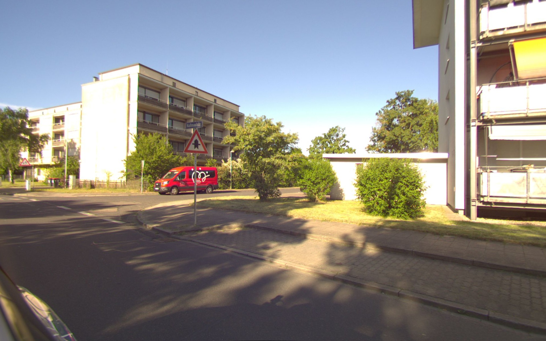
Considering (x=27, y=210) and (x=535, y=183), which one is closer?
(x=535, y=183)

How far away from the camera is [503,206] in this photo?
9555 mm

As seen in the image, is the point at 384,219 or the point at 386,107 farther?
the point at 386,107

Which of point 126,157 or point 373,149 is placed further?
point 373,149

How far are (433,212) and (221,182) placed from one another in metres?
24.9

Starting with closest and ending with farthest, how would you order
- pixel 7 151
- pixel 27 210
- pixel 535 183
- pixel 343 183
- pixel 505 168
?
pixel 535 183, pixel 505 168, pixel 27 210, pixel 343 183, pixel 7 151

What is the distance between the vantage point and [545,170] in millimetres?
9757

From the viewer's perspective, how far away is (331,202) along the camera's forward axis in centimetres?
1563

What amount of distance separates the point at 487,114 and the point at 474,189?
2.55 meters

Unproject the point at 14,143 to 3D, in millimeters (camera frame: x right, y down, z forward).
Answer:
(-32726, -3231, 36503)

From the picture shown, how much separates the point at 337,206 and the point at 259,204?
3.77m

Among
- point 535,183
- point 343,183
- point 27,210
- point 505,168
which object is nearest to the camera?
point 535,183

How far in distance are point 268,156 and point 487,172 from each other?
8.97 metres

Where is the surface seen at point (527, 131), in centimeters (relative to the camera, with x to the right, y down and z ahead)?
(848, -120, 931)

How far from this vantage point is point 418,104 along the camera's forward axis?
40006 mm

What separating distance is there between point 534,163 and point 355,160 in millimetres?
7659

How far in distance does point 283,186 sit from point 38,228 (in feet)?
33.9

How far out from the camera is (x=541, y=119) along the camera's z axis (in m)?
9.20

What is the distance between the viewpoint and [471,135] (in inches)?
393

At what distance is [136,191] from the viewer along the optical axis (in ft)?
83.7

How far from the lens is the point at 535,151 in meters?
10.7

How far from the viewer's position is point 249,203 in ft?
48.4

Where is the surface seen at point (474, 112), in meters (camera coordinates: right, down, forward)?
(8.14, -2.17, 11.21)
